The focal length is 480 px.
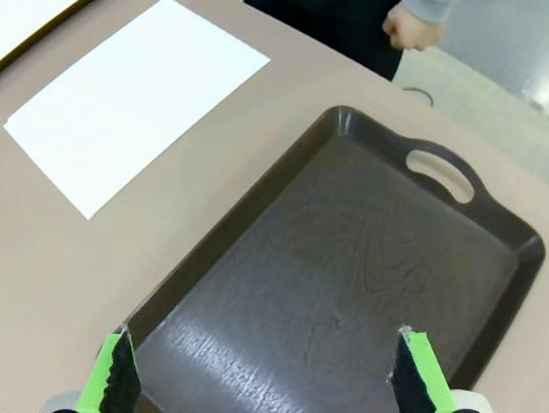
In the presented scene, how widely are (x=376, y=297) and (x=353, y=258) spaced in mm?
46

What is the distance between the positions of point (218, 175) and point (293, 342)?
20.0cm

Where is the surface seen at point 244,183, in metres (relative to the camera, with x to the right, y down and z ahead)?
(-0.032, -0.025, 0.515)

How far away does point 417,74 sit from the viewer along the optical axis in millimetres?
1764

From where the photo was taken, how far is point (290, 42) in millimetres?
608

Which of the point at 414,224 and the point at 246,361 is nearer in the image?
the point at 246,361

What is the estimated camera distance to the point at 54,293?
0.46 meters

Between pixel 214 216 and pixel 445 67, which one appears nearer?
pixel 214 216

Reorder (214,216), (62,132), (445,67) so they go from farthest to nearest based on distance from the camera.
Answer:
(445,67) > (62,132) > (214,216)

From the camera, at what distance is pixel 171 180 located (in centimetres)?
51.8

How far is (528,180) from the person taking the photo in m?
0.51

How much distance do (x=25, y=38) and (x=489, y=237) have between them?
0.67 metres

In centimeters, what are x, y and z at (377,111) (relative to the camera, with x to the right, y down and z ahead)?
(12.4, -11.4, 55.6)

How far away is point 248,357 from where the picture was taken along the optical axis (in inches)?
16.82

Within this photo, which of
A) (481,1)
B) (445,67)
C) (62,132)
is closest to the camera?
(62,132)

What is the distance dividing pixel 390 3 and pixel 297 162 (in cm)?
40.7

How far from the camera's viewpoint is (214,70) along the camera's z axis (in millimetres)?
588

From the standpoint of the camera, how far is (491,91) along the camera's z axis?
1.73 metres

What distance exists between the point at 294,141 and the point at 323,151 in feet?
0.12

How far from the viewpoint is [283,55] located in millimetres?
597

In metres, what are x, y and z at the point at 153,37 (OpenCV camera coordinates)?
(-0.169, -0.235, 0.620)

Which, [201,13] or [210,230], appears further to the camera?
[201,13]

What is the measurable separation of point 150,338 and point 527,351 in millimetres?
380
